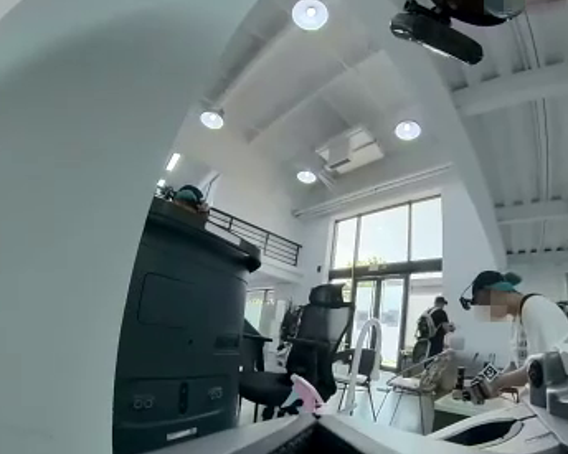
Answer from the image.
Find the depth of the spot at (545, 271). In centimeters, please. 296.4 cm.
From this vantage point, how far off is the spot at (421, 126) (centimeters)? 491.6 cm.
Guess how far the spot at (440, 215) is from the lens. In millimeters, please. 5020 mm.
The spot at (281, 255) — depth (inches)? 297.4 in.
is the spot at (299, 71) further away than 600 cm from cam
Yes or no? No.
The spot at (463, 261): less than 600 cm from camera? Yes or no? Yes.
